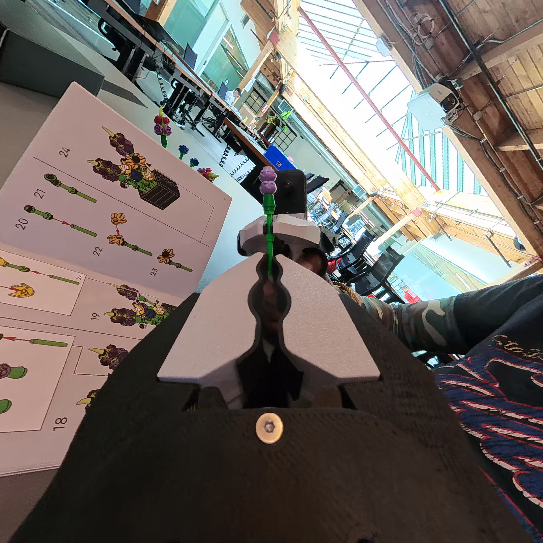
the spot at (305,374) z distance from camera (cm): 6.8
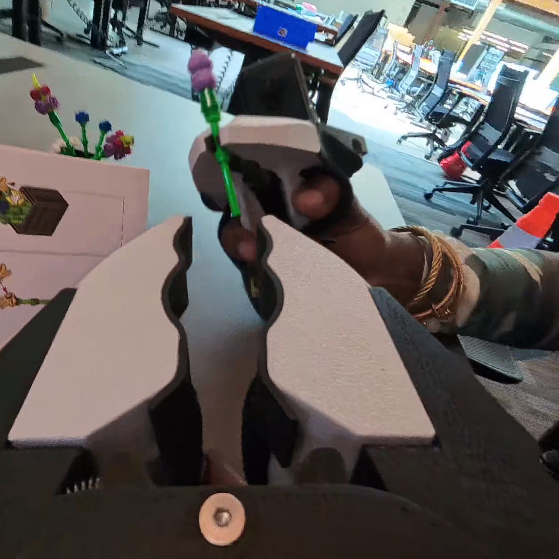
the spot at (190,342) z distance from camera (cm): 23.1
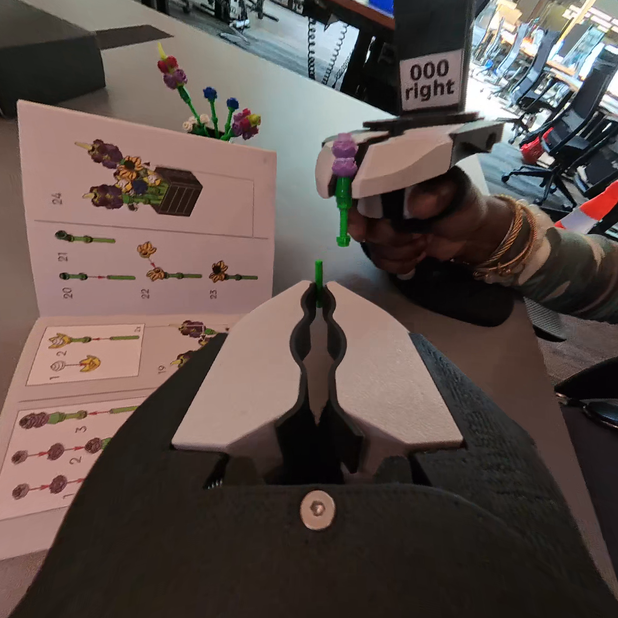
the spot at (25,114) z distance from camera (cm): 14.0
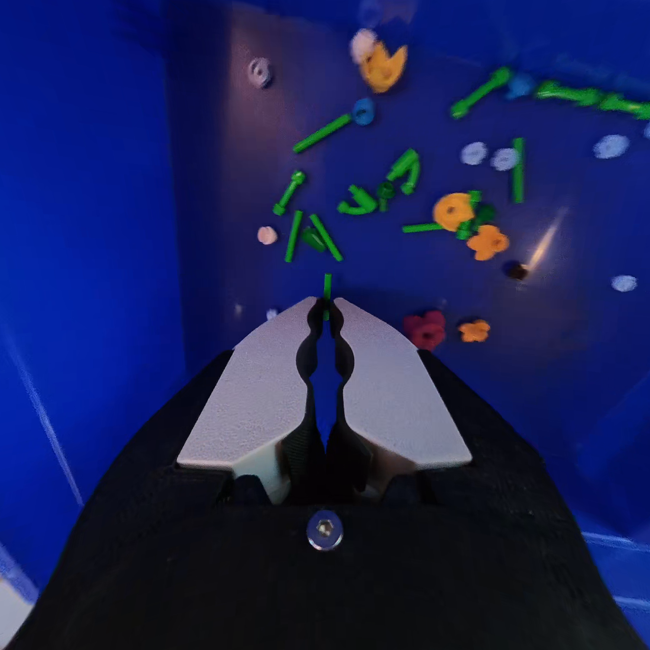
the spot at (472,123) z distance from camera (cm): 11.1
